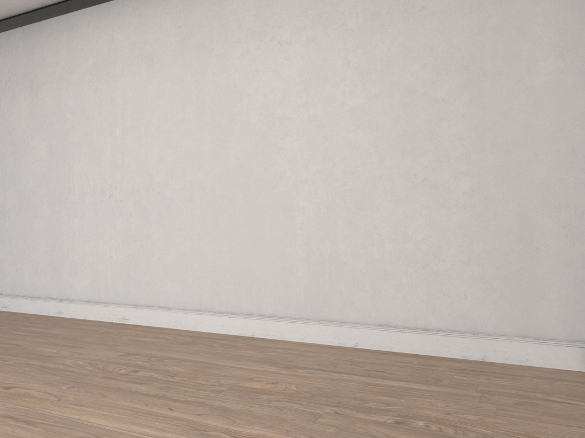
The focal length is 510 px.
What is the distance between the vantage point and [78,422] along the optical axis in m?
1.84

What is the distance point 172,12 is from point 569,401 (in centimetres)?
335

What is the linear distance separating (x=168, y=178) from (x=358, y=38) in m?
1.61

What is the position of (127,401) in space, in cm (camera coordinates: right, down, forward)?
(-67, 72, 205)

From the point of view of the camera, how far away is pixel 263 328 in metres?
3.22

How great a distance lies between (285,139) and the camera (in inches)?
125

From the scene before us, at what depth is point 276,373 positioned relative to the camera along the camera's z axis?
8.00 ft

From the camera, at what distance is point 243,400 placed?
80.9 inches

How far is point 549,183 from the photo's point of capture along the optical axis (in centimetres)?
251

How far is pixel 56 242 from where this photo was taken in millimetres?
4136

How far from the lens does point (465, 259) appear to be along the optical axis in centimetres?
269

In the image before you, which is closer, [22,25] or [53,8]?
[53,8]

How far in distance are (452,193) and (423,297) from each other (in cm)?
59

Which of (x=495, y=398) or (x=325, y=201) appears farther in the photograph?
(x=325, y=201)

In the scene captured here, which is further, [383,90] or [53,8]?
[53,8]

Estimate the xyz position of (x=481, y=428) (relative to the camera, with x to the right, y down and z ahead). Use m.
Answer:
(0.65, 0.71, 1.75)

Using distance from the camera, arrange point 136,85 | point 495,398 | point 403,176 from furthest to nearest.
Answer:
point 136,85, point 403,176, point 495,398

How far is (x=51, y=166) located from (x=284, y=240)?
2.24 metres

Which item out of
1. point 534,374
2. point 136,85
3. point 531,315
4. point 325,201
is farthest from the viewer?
point 136,85

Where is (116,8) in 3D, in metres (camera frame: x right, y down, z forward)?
(-1.33, -1.63, 3.84)

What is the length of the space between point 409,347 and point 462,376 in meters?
0.47

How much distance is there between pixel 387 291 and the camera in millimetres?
2884

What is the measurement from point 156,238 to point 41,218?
1249 mm
